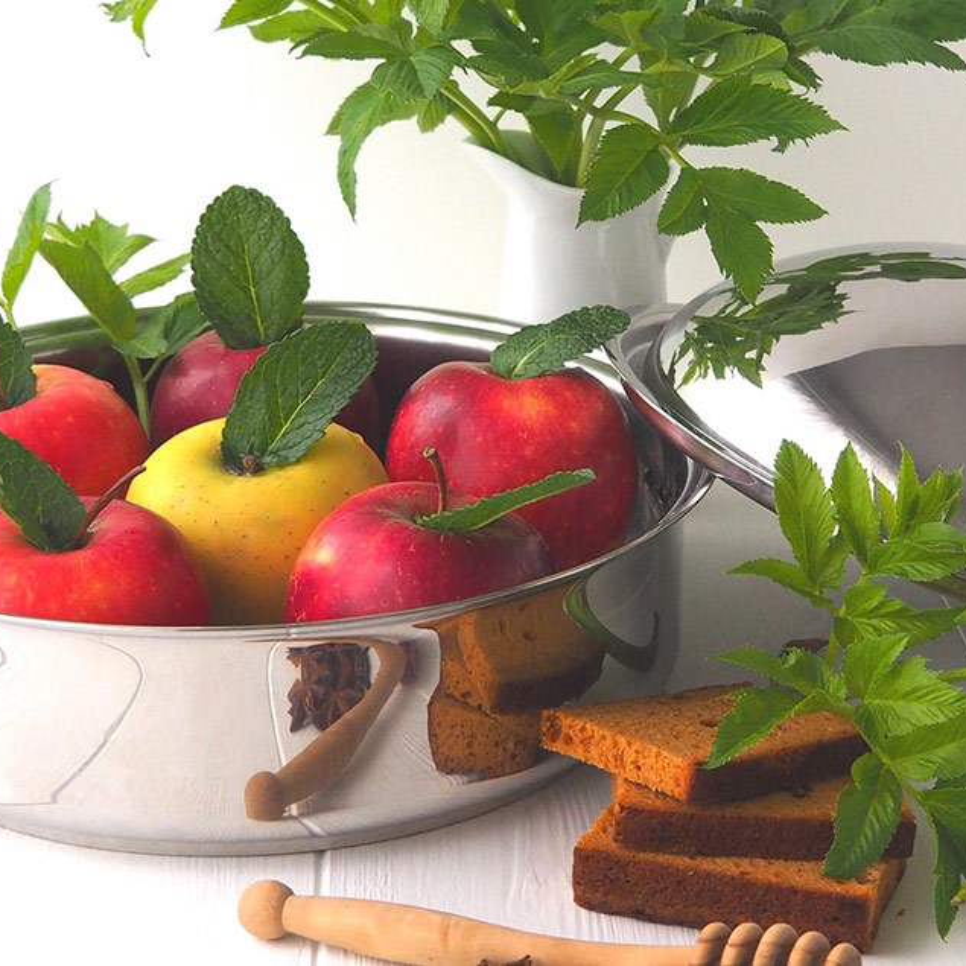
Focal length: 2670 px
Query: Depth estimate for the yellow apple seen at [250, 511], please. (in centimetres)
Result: 75.1
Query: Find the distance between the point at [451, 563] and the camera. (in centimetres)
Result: 71.1
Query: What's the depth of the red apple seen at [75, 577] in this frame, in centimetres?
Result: 70.4
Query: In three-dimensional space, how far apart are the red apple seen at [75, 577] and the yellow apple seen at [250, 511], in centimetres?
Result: 6.4
